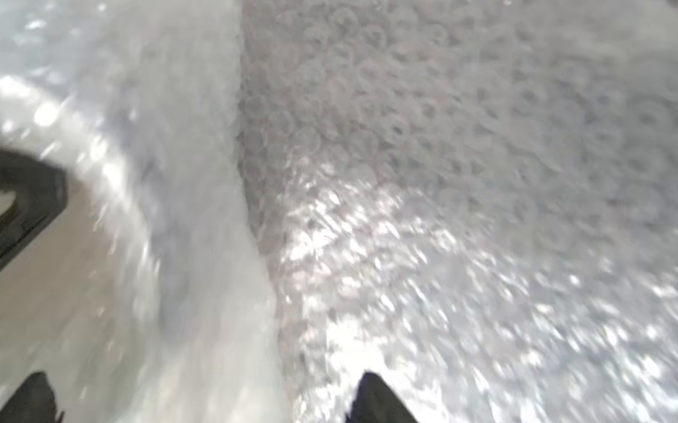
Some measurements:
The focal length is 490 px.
How far is pixel column 391, row 204 from where the picture was taken?
Approx. 18.0 centimeters
Compute the depth of pixel column 419, row 313 in camera coordinates.
Approx. 18.5 centimeters
What distance is pixel column 645, row 262 from the camera at?
Approx. 18.1 centimeters
Distance from camera to pixel column 622, row 7: does it exceed 10 centimeters? Yes or no?
Yes
Please tell me the depth of pixel column 567, row 112 as seen from the camera.
Approx. 17.4 centimeters
